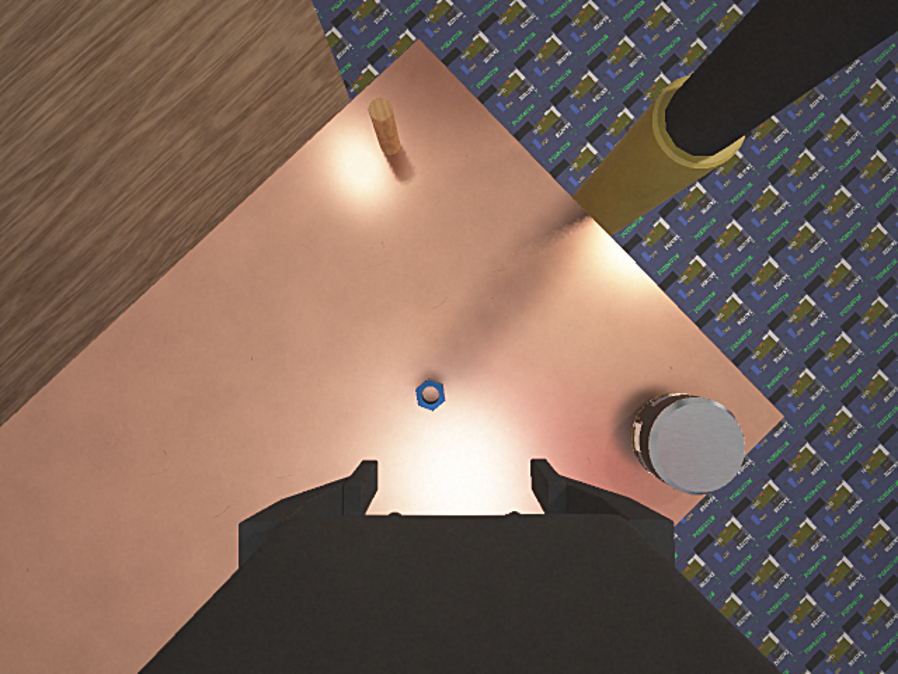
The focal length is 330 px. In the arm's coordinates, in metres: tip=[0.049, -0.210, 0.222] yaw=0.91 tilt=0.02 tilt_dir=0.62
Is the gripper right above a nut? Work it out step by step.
Nut: pixel (427, 403)
Where the gripper would land: (449, 408)
Gap right in the picture ~ -0.021 m
Gap up in the picture ~ 0.007 m
Picture right, in the arm's axes = (cos(yaw), sin(yaw)) = (cos(0.91), sin(0.91)) = (0.614, 0.790)
Picture up, in the arm's axes = (-sin(yaw), cos(yaw)) = (-0.790, 0.614)
Move = gap right * picture right + gap up * picture up = -0.021 * (0.614, 0.790) + 0.007 * (-0.790, 0.614) = (-0.018, -0.012) m
Target = tip + move = (0.049, -0.210) + (-0.018, -0.012) = (0.031, -0.222) m
Length of the move = sqrt((-0.018)**2 + (-0.012)**2) = 0.022 m
Lined up (within 0.02 m)? 0.022 >= 0.02, so no
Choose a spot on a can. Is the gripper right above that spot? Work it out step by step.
Can: pixel (688, 443)
Where the gripper would land: (449, 408)
Gap right in the picture ~ 0.206 m
Gap up in the picture ~ -0.025 m
Picture right, in the arm's axes = (cos(yaw), sin(yaw)) = (cos(0.91), sin(0.91)) = (0.614, 0.790)
Picture up, in the arm's axes = (-sin(yaw), cos(yaw)) = (-0.790, 0.614)
Move = gap right * picture right + gap up * picture up = 0.206 * (0.614, 0.790) + (-0.025) * (-0.790, 0.614) = (0.146, 0.147) m
Target = tip + move = (0.049, -0.210) + (0.146, 0.147) = (0.195, -0.063) m
Length of the move = sqrt(0.146**2 + 0.147**2) = 0.207 m
Lined up (within 0.02 m)? 0.207 >= 0.02, so no
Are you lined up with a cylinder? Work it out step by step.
Cylinder: pixel (385, 125)
Where the gripper would land: (449, 408)
Gap right in the picture ~ -0.054 m
Gap up in the picture ~ 0.247 m
Picture right, in the arm's axes = (cos(yaw), sin(yaw)) = (cos(0.91), sin(0.91)) = (0.614, 0.790)
Picture up, in the arm's axes = (-sin(yaw), cos(yaw)) = (-0.790, 0.614)
Move = gap right * picture right + gap up * picture up = -0.054 * (0.614, 0.790) + 0.247 * (-0.790, 0.614) = (-0.228, 0.109) m
Target = tip + move = (0.049, -0.210) + (-0.228, 0.109) = (-0.179, -0.101) m
Length of the move = sqrt((-0.228)**2 + 0.109**2) = 0.253 m
Lined up (within 0.02 m)? 0.253 >= 0.02, so no
